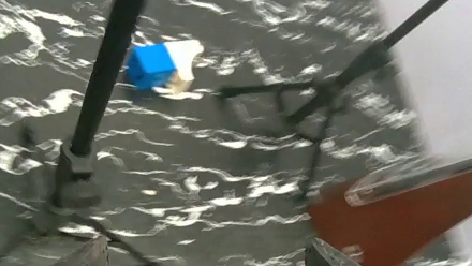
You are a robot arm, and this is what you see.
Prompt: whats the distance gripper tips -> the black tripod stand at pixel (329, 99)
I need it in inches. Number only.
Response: 13.2

